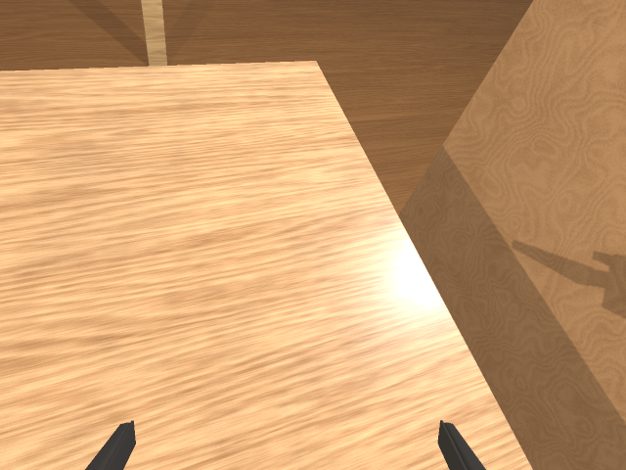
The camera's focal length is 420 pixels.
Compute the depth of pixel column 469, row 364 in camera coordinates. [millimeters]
approx. 322 millimeters

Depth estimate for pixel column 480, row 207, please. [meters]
approx. 0.697 meters

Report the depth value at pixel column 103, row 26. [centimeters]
approx. 175.5 centimeters

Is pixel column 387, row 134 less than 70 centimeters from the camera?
no

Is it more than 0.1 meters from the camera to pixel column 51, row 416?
yes

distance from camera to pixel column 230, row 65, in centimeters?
approx. 46.0 centimeters

